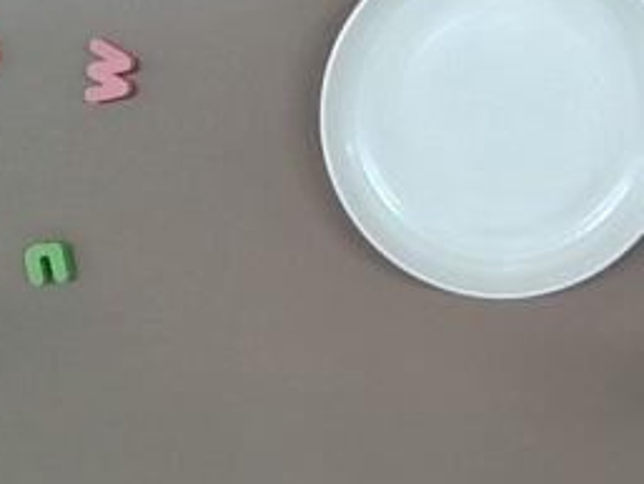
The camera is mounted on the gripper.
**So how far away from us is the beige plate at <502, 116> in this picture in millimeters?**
530

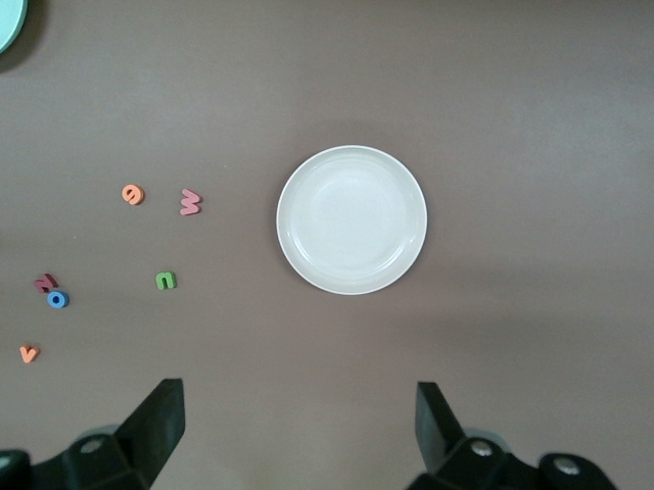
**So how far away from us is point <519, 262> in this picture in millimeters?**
551

